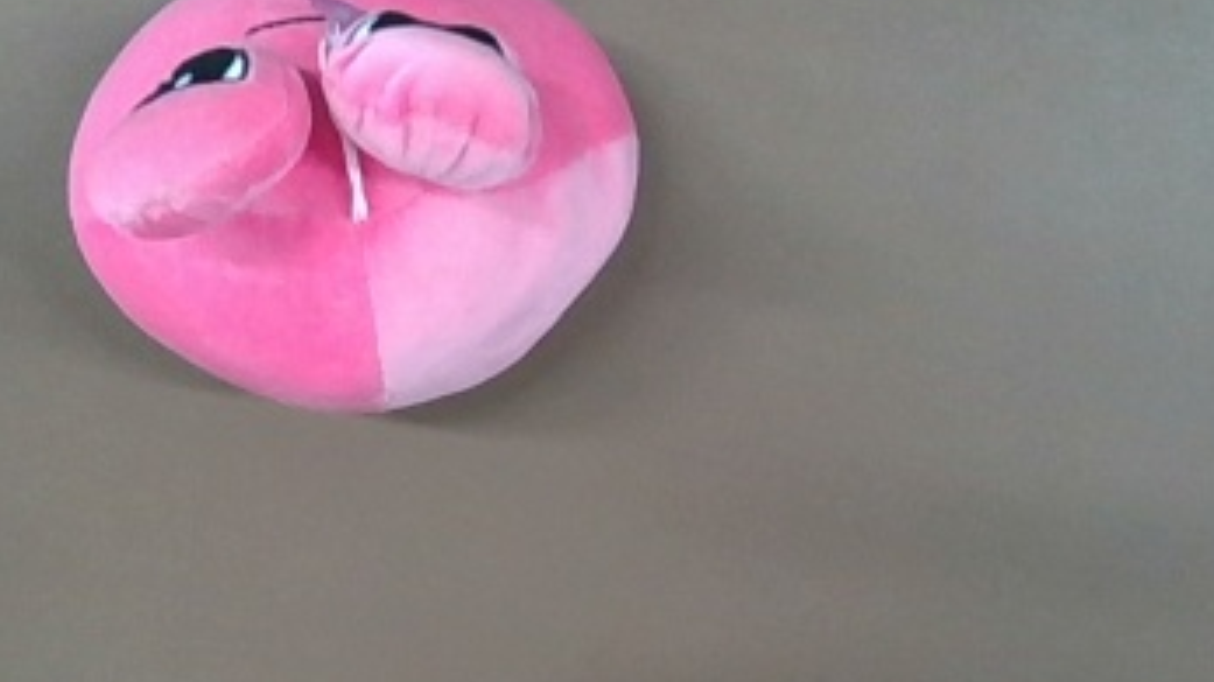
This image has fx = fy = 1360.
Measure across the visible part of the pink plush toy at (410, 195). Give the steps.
Actual size: about 17.0 cm
Endpoints: (99, 91), (603, 260)
Size in pixels = sqrt((603 - 99)^2 + (260 - 91)^2) = 532 px
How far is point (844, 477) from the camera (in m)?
0.553
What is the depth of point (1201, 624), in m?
0.572
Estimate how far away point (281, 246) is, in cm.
38.1
